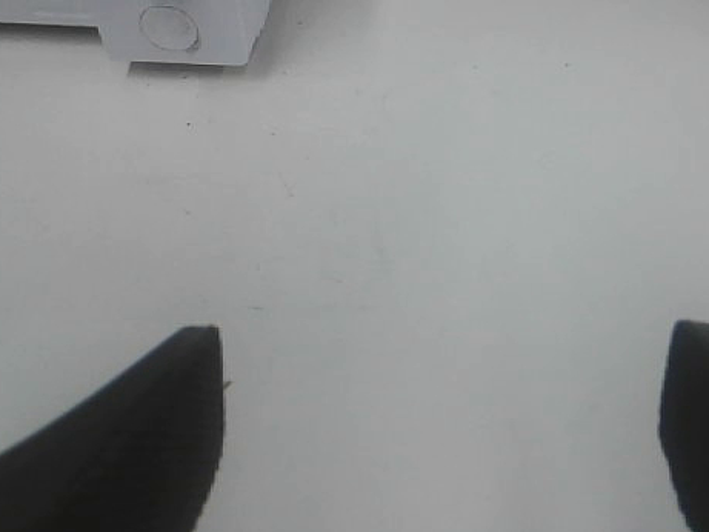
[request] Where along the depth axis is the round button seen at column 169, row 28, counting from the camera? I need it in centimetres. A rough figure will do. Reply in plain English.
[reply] The depth of the round button seen at column 169, row 28 is 50 cm.
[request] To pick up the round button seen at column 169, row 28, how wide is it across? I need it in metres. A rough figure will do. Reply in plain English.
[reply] The breadth of the round button seen at column 169, row 28 is about 0.04 m.
